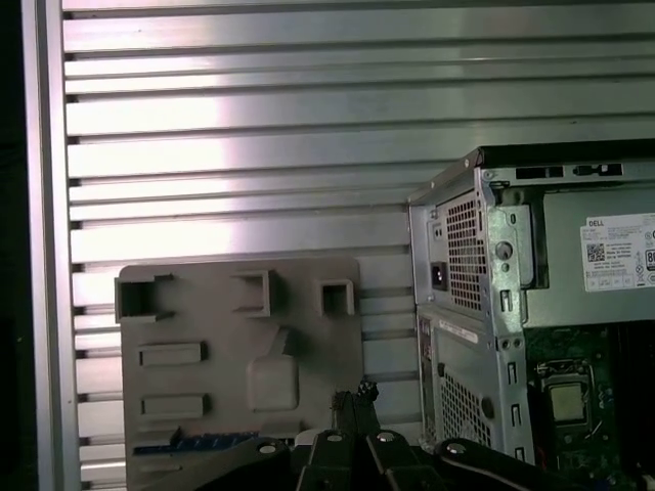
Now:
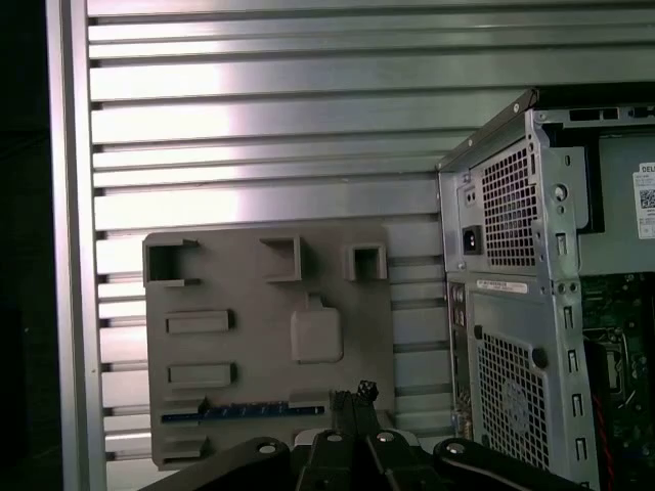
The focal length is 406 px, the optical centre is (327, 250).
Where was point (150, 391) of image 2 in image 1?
[125, 422]
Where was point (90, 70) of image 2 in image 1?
[66, 105]
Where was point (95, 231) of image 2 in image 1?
[71, 264]
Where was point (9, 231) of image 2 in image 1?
[2, 242]
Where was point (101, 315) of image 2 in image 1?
[78, 346]
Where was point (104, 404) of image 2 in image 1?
[80, 434]
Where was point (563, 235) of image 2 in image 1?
[507, 292]
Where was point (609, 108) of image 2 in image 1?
[555, 166]
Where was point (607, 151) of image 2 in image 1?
[554, 207]
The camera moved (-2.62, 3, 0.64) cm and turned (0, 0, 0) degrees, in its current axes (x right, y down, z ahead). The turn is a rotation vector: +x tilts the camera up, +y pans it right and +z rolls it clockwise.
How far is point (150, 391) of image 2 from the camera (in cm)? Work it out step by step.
In image 1: (125, 422)
Lens distortion: small
With the camera's turn undone = (125, 422) rotated by (0, 0, 0) degrees = (125, 422)
Shift in y = 422 - 391 = 31 px
Pixels from centre = 422 - 250 = 172 px
Depth = (focal length * move down - pixels from centre * move ahead) / shift = (406 * 3 - 172 * 0.64) / 31 = (1218 - 110.08) / 31 = 1107.92 / 31 = 35.7 cm
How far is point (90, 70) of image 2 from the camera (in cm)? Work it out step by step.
In image 1: (66, 105)
Lens distortion: small
With the camera's turn undone = (66, 105) rotated by (0, 0, 0) degrees = (66, 105)
Shift in y = 105 - 70 = 35 px
Pixels from centre = 105 - 250 = -145 px
Depth = (focal length * move down - pixels from centre * move ahead) / shift = (406 * 3 - (-145) * 0.64) / 35 = (1218 - (-92.8)) / 35 = 1310.8 / 35 = 37.5 cm
